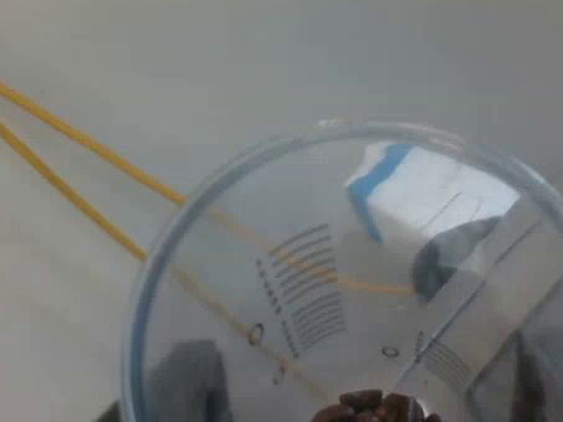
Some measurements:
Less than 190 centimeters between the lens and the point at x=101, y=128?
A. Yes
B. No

A. Yes

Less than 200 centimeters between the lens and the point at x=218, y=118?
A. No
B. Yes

B. Yes

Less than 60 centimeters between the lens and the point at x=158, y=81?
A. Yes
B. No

B. No

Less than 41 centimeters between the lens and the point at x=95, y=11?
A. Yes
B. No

B. No

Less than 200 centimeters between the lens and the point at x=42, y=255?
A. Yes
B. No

A. Yes

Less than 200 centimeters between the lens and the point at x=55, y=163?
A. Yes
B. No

A. Yes

